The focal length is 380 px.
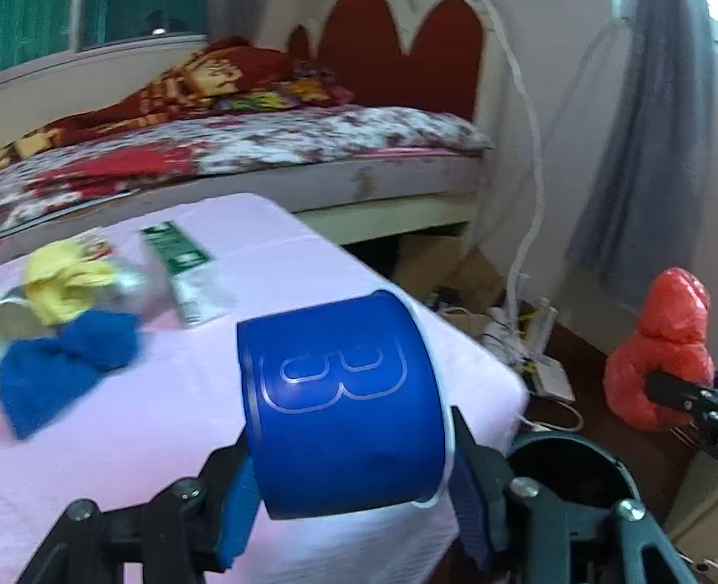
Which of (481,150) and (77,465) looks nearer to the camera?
(77,465)

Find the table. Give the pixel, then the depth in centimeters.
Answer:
[130, 455], 18.5 centimeters

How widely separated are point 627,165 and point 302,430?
0.823 m

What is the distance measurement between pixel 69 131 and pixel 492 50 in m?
1.407

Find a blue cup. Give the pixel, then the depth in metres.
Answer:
(341,405), 0.092 metres

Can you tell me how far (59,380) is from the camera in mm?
198

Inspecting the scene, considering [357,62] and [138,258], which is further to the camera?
[357,62]

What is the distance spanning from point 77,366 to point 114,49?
2.038 metres

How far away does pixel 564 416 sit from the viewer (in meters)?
0.786

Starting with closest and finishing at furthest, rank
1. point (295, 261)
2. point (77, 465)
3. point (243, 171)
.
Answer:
point (77, 465)
point (295, 261)
point (243, 171)

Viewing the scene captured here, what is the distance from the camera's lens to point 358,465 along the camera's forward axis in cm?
9.0

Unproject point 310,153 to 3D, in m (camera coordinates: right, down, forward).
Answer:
(-0.096, -0.275, 0.712)

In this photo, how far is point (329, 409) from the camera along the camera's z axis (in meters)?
0.092

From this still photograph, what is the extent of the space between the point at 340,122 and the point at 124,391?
2.402 feet

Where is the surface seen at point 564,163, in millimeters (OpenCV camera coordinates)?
(547, -351, 869)

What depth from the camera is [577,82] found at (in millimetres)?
754

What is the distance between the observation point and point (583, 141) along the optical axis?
31.54 inches

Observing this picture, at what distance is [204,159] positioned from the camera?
59.7 centimetres

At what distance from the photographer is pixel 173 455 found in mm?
191
